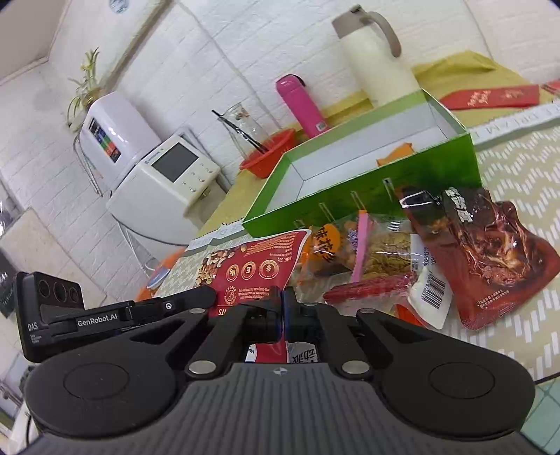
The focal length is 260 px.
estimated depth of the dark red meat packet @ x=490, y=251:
13.9 centimeters
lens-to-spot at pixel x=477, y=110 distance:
30.9 centimeters
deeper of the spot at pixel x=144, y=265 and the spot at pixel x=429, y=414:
the spot at pixel x=144, y=265
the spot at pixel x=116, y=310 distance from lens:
14.5 centimeters
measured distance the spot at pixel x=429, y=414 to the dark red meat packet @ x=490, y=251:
15.6 centimeters
